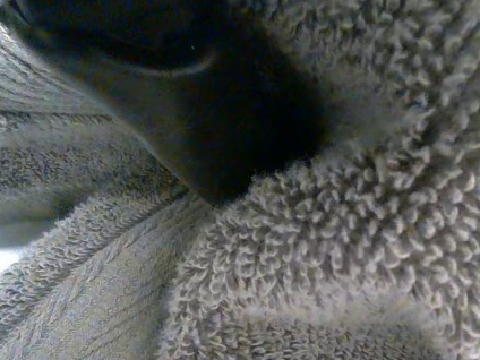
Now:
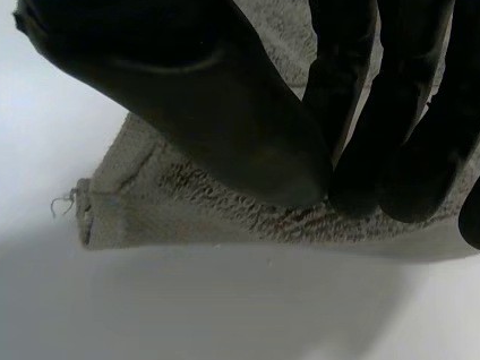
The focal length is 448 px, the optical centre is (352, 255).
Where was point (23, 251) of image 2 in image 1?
out of view
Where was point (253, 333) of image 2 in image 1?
out of view
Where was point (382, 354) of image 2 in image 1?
out of view
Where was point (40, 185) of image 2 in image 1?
out of view
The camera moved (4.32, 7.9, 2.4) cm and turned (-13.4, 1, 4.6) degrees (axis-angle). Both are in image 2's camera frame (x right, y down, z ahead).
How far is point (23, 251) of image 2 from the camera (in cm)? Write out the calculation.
Same point in image 1: out of view, so can't triangulate
Depth: about 11.6 cm
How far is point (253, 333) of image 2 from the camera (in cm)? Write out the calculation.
Same point in image 1: out of view, so can't triangulate
Depth: about 14.0 cm
